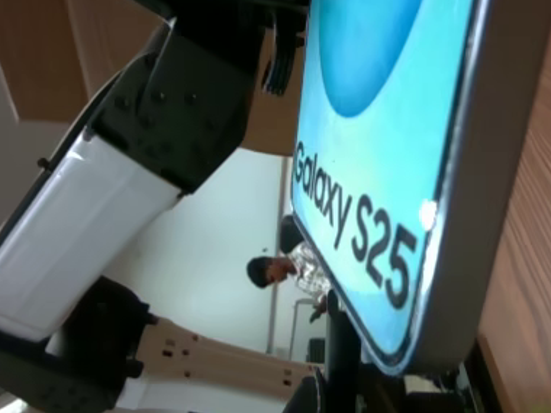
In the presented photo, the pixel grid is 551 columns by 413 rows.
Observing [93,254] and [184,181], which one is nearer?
[184,181]

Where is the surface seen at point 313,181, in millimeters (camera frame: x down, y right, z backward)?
(-4, 7, -85)

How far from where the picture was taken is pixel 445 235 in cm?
4.2

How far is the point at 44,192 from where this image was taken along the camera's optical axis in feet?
0.91

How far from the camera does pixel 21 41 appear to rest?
0.86m

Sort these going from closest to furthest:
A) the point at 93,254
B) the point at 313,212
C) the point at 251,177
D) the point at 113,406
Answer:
the point at 313,212 < the point at 93,254 < the point at 113,406 < the point at 251,177

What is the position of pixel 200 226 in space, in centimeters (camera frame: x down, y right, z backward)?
(13.0, -45.5, -304.4)

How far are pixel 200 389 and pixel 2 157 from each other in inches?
110.06

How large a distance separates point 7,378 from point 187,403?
0.13m

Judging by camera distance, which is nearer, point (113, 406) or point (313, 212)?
point (313, 212)

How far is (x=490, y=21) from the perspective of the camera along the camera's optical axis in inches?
1.45

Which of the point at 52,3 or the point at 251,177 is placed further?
the point at 251,177

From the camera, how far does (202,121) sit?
9.06 inches

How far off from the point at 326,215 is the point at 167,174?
0.18 metres

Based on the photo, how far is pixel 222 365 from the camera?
1.322 feet

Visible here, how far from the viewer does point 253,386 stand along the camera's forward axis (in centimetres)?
40.2

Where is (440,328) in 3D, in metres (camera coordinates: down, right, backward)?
(0.012, 0.016, -0.044)

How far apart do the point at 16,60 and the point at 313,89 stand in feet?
3.09

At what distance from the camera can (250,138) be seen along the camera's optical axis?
897mm

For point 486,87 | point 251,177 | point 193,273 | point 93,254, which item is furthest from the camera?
point 193,273

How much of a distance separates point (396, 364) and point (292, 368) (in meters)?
0.40

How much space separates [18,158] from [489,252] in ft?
10.15

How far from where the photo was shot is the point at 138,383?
377 mm
